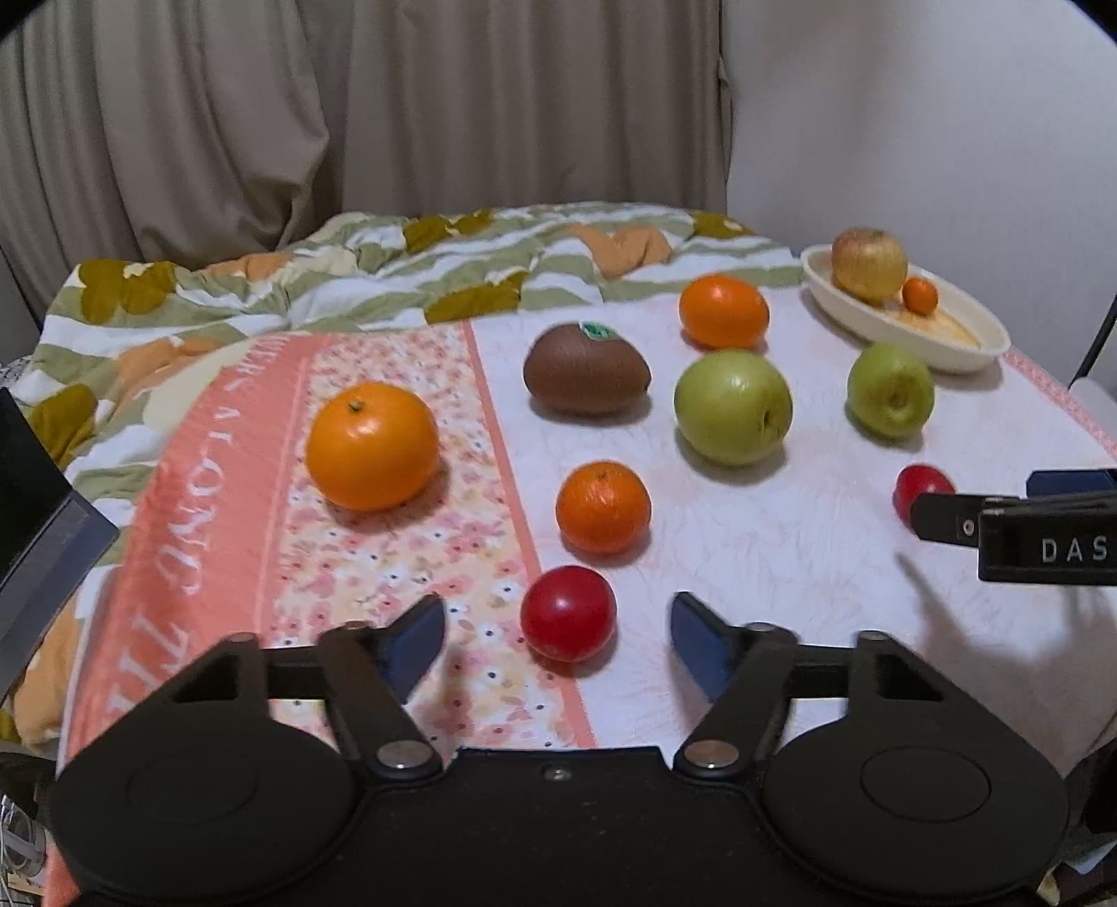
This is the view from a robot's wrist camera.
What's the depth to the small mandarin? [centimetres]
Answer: Around 18.9 cm.
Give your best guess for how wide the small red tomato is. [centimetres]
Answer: Around 3.1 cm.
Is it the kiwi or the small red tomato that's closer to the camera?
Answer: The small red tomato.
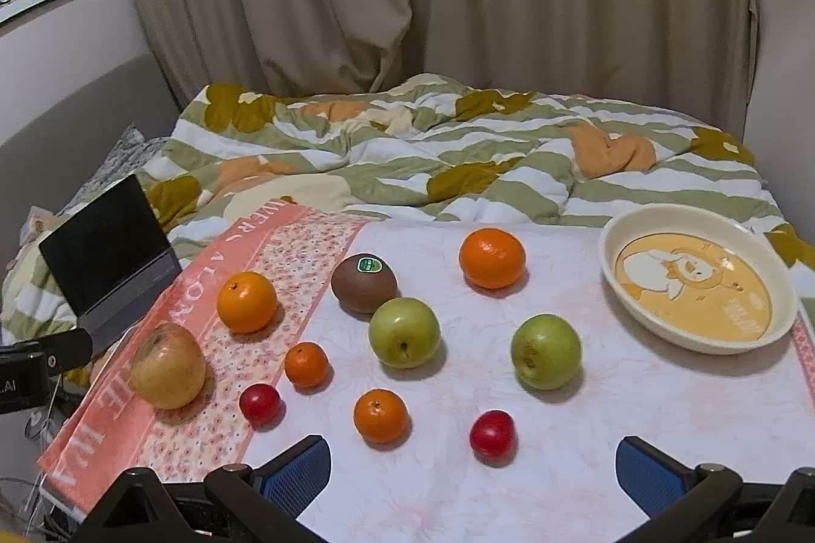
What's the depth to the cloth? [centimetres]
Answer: Around 26.7 cm.
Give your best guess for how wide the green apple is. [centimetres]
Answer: Around 5.5 cm.
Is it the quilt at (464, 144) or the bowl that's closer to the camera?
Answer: The bowl.
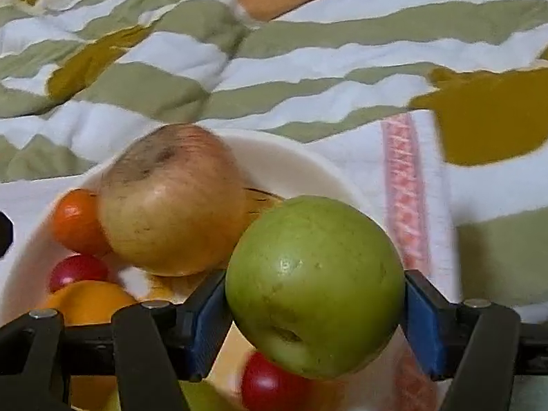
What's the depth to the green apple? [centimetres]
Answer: Around 11.4 cm.
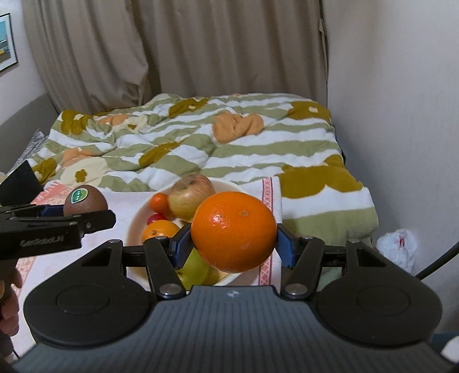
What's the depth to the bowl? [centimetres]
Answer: Around 29.8 cm.
